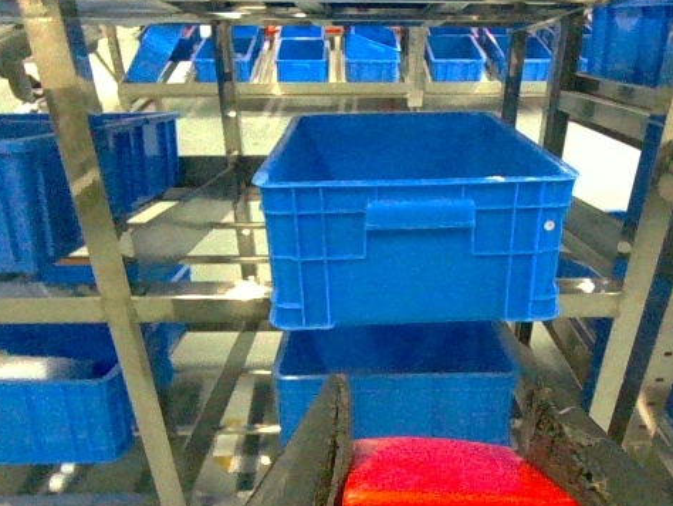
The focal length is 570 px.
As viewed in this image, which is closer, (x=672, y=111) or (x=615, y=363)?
(x=672, y=111)

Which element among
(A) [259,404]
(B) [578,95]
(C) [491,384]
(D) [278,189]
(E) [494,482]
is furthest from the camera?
(A) [259,404]

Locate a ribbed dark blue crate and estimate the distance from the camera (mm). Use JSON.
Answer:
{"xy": [413, 216], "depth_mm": 546}

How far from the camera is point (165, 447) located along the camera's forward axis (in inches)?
33.77

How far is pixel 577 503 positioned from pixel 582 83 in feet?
4.31

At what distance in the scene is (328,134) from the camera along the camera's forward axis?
37.13 inches

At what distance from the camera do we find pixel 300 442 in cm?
7.4

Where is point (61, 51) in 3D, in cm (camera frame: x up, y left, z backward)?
(20.1, 27.3, -59.9)

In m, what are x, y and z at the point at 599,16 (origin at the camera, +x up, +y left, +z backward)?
(0.520, -0.577, -1.215)

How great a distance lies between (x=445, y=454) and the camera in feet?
0.27

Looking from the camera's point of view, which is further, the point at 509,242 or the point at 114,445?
the point at 114,445

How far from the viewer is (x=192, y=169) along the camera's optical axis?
1388 millimetres

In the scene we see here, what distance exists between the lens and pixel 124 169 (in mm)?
1044

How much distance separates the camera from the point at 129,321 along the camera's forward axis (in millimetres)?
746

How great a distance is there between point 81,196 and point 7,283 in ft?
0.64

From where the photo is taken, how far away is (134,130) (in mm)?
1085

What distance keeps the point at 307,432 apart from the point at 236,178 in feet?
4.30
